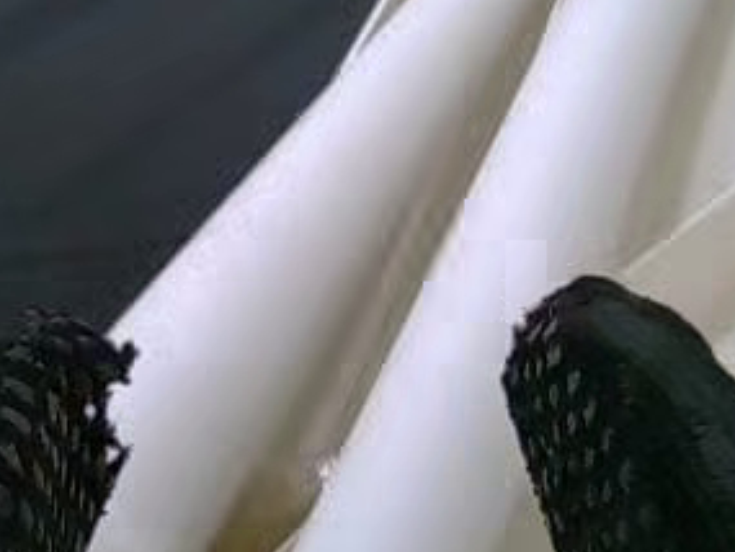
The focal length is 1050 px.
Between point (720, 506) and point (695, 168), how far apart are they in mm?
202

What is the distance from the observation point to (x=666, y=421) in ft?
0.249

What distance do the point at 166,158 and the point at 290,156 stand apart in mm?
131

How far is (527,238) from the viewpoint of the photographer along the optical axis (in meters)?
0.199

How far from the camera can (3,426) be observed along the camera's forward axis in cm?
7.5

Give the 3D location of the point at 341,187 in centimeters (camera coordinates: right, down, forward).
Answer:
(-0.6, -1.9, 22.6)

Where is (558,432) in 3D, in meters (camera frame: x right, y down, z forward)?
(0.016, 0.014, 0.094)

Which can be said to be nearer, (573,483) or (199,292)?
(573,483)

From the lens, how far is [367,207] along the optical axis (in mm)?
227

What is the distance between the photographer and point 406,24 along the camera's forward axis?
276 millimetres

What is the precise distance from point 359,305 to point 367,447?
61 mm

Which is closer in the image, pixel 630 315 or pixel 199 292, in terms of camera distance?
pixel 630 315

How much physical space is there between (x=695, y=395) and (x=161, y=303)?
133 millimetres

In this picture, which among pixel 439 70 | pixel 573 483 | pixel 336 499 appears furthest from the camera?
pixel 439 70

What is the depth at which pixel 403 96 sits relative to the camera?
0.251m

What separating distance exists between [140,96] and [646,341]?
330mm

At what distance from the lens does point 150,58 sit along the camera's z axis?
1.349 ft

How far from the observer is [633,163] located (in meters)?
0.226

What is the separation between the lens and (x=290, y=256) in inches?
8.21

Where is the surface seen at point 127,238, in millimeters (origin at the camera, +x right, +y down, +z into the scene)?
(-75, -12, 322)

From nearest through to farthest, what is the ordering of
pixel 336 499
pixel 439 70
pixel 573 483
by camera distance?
pixel 573 483 → pixel 336 499 → pixel 439 70

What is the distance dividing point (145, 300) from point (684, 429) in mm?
140

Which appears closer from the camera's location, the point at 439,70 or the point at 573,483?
the point at 573,483
